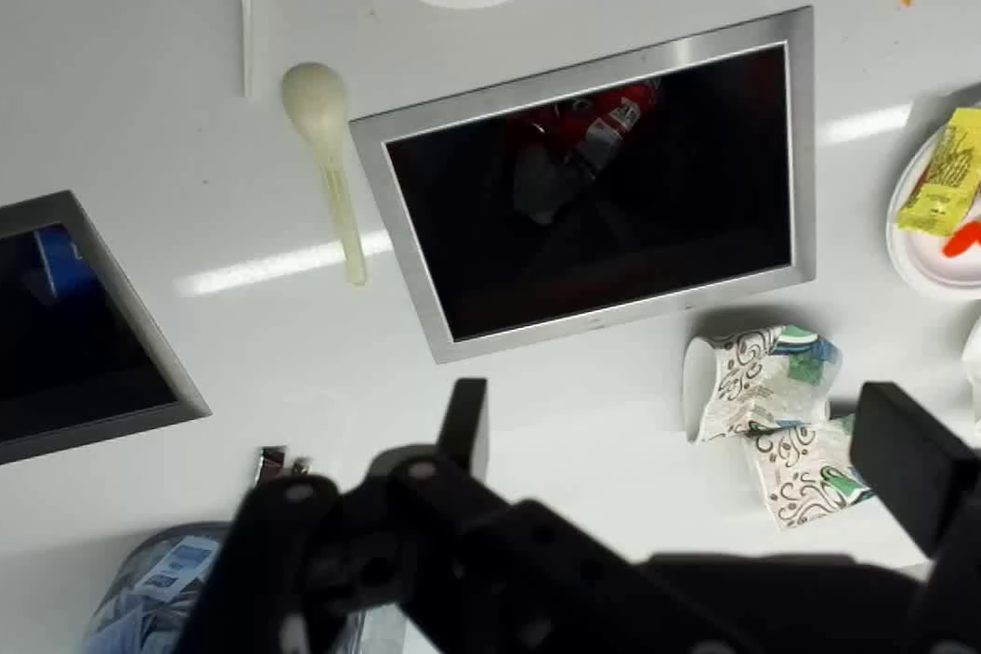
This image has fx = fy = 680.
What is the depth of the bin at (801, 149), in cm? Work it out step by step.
Physical span ≈ 28.8 cm
Edge pixels: (394, 248), (814, 143)
Apparent span = √((814 - 394)² + (248 - 143)²) = 433 px
Depth = focal length × physical span / apparent span = 680 × 28.8 / 433 = 45.2 cm
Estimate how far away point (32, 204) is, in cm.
43.8
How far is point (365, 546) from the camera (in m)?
0.111
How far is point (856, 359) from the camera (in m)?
0.542
